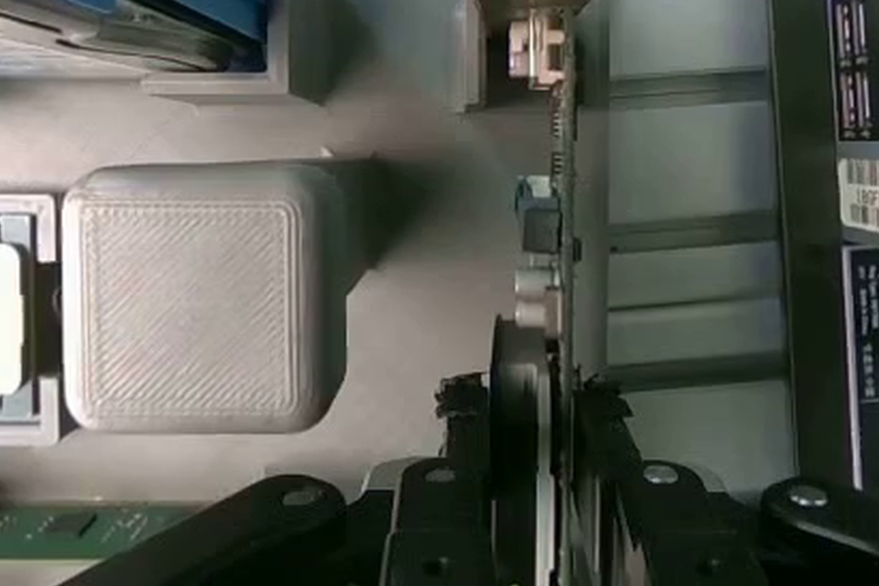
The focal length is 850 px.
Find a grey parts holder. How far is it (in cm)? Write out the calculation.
Location: (206, 274)
Endpoints: (65, 297), (345, 297)
Apparent span = 345 - 65 = 280 px
Real span ≈ 2.9 cm
Distance from the camera = focal length · real span / apparent span = 850 · 2.9 / 280 = 8.8 cm
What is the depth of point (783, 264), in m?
0.22
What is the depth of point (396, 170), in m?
0.23
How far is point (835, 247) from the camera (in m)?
0.22
